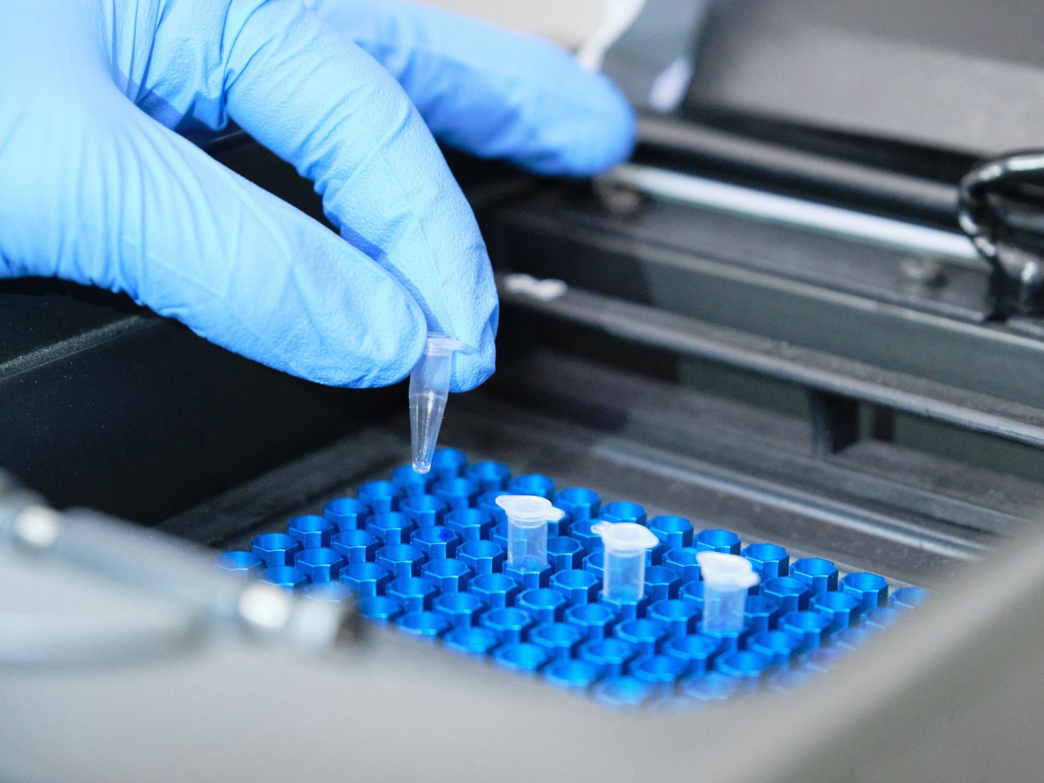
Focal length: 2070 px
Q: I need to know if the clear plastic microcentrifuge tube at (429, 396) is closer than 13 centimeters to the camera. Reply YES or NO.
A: NO
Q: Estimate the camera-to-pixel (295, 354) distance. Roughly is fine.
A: 31 centimeters
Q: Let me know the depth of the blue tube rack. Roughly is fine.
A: 30 centimeters
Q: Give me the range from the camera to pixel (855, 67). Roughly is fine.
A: 39 centimeters
